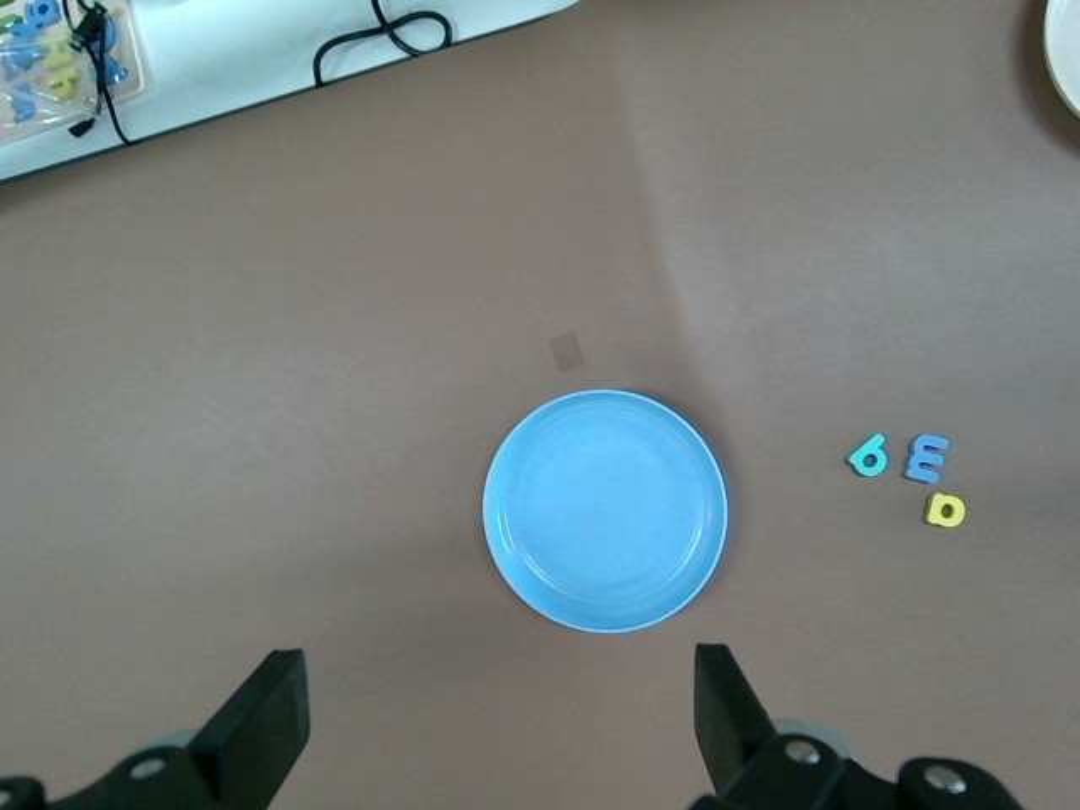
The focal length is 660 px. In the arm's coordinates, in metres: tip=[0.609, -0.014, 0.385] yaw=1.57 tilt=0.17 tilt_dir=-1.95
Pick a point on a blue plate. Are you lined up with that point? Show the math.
Blue plate: at (604, 502)
Going straight down, the gripper lands at: (608, 475)
Gap right in the image ~ -0.004 m
Gap up in the image ~ -0.022 m
Image right, in the arm's axes = (cos(yaw), sin(yaw)) = (cos(1.57), sin(1.57)) = (0.001, 1.000)
Image up, in the arm's axes = (-sin(yaw), cos(yaw)) = (-1.000, 0.001)
Move = gap right * image right + gap up * image up = -0.004 * (0.001, 1.000) + (-0.022) * (-1.000, 0.001) = (0.022, -0.004) m
New position = tip + move = (0.609, -0.014) + (0.022, -0.004) = (0.631, -0.018) m
Length of the move = sqrt(0.022**2 + (-0.004)**2) = 0.022 m
Lined up (within 0.02 m)? 0.022 >= 0.02, so no
